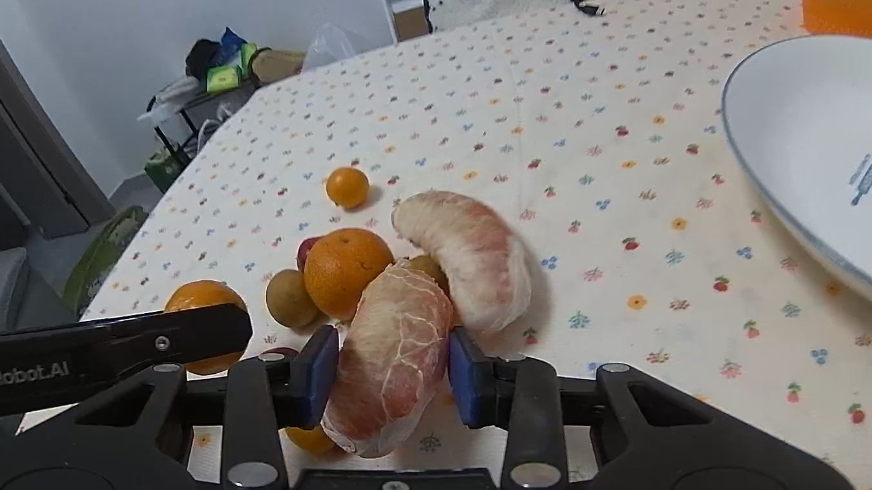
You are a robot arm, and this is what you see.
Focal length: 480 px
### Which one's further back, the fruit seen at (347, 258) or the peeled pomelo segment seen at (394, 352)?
fruit

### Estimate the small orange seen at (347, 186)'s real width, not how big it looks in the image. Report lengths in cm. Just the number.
2.7

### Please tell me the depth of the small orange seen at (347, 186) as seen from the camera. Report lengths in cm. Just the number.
28.6

